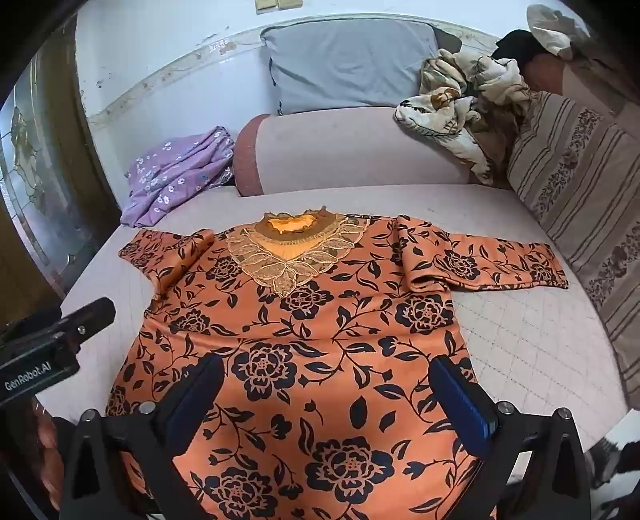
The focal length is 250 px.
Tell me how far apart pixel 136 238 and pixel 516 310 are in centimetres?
93.1

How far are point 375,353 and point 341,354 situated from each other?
0.037m

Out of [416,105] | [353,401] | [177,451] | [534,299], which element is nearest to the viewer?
[177,451]

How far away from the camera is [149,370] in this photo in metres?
0.272

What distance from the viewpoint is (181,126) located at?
2.574 ft

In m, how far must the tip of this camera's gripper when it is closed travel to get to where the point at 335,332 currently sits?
0.178

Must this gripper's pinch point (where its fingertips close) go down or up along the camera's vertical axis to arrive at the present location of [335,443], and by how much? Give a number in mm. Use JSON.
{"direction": "down", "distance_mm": 118}

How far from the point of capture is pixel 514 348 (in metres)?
0.250

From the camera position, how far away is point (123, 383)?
0.252 metres

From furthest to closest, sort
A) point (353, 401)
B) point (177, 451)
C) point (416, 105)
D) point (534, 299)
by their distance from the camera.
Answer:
point (416, 105)
point (534, 299)
point (353, 401)
point (177, 451)

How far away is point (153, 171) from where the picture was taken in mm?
656

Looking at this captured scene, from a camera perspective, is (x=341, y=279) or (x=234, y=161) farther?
(x=234, y=161)

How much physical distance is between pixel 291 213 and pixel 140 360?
0.444 meters

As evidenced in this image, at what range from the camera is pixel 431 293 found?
32.0 centimetres

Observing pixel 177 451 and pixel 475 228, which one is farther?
pixel 475 228

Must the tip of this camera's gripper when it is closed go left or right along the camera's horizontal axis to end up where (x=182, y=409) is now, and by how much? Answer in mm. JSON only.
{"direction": "left", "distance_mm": 51}

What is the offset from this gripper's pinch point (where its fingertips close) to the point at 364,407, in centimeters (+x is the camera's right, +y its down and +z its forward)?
(4.0, 9.1, 9.3)

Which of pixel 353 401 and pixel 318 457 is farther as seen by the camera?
pixel 353 401

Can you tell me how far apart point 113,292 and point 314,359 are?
1.715 ft

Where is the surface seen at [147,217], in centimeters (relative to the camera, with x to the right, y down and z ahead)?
(-56.1, -20.1, 62.5)

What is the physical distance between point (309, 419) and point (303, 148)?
0.650 meters

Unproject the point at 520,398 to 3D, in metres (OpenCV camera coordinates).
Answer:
(0.237, 0.142, 0.201)

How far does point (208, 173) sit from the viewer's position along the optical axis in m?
0.672

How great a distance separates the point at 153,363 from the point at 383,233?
446 mm

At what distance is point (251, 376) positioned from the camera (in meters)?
0.255

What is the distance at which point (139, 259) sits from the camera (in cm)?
50.5

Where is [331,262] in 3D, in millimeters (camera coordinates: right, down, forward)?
(13, -30, 404)
